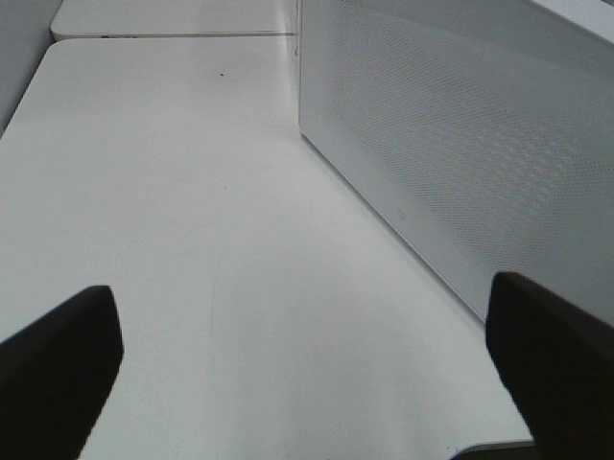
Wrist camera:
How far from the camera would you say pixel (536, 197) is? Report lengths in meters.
About 0.287 m from the camera.
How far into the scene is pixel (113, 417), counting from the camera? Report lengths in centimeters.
Around 33.4 cm.
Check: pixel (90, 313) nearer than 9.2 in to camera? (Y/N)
Y.
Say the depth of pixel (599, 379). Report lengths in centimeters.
Maybe 8.1 cm.
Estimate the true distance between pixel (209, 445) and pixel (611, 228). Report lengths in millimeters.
I'd say 279 mm.
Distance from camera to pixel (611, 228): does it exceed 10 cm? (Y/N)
Y.
